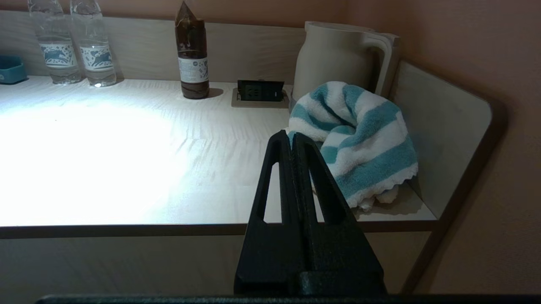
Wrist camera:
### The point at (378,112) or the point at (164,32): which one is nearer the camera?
point at (378,112)

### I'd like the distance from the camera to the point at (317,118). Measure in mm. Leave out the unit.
408

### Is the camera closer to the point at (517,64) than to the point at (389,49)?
yes

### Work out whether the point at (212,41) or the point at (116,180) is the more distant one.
point at (212,41)

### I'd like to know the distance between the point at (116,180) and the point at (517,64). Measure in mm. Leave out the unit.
475

